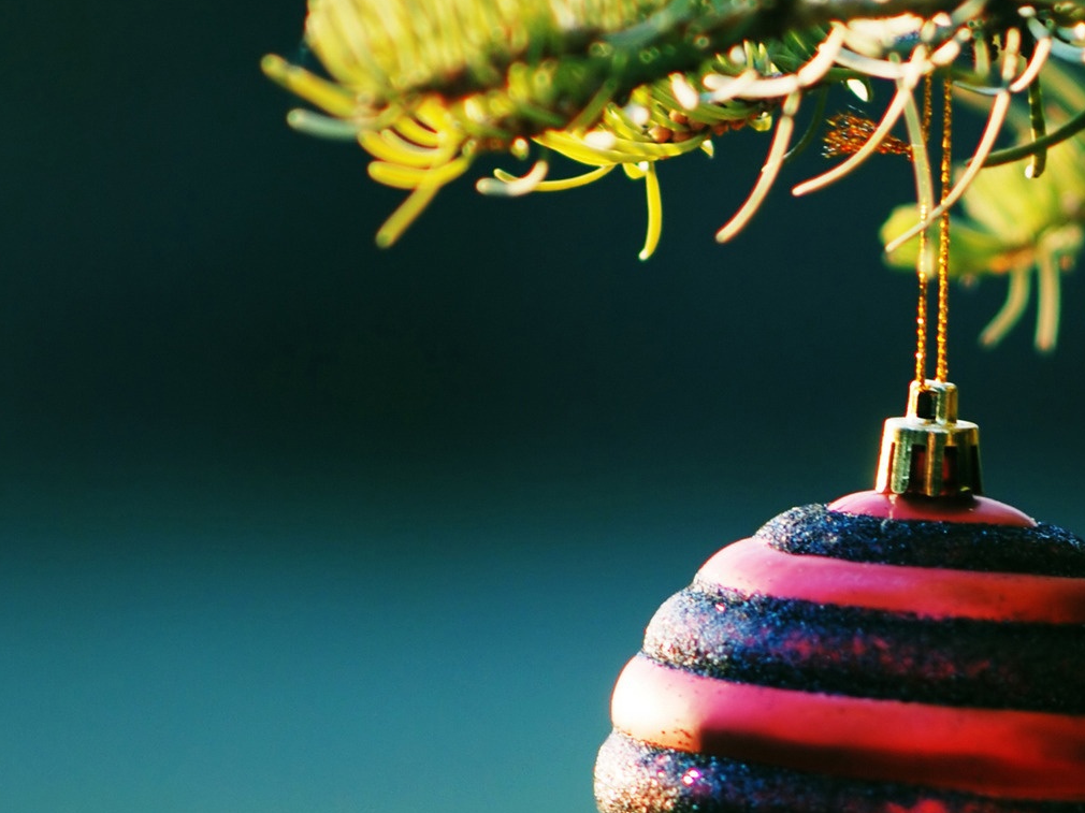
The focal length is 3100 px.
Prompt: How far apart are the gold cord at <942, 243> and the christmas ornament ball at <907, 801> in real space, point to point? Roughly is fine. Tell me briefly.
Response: 5 cm or so.

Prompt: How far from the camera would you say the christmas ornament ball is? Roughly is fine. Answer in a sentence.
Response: Its depth is about 29 cm.

